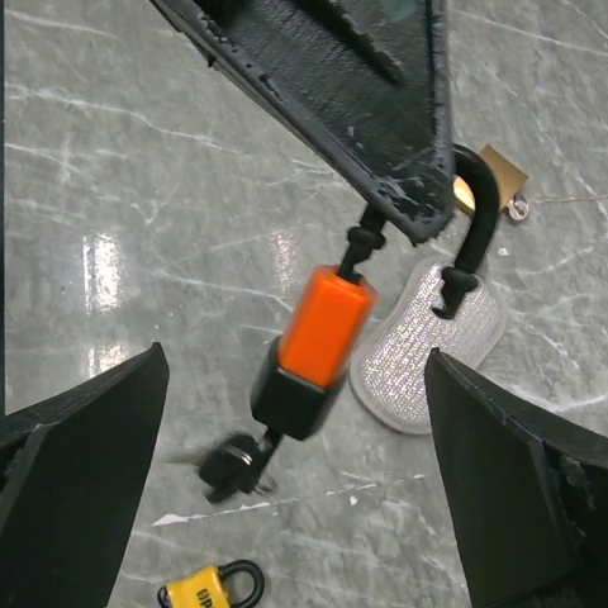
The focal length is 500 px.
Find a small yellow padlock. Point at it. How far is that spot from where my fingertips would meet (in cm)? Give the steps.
Where the fingertips would meet: at (294, 363), depth ≈ 14.9 cm
Small yellow padlock: at (203, 589), depth ≈ 33.8 cm
Forward = object depth - fingertip depth = 33.8 - 14.9 = 18.9 cm
Right of the fingertips ≈ -6.9 cm
Down from the fingertips ≈ 17.9 cm
Straight-line distance = √(forward² + right² + down²) = √(18.9² + (-6.9)² + 17.9²) = 26.9 cm
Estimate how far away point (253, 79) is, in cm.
10.9
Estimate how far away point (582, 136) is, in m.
0.51
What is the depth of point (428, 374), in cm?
14.5
